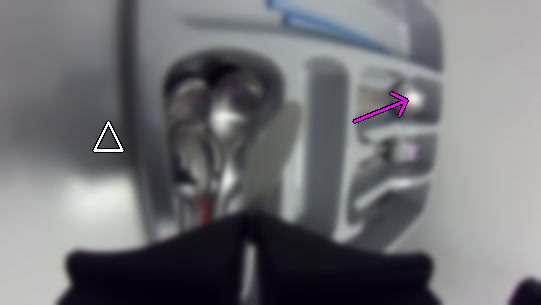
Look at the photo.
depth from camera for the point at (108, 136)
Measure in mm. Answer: Around 106mm.
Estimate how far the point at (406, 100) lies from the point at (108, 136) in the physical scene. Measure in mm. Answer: Around 312mm.
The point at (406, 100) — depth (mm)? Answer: Around 286mm.
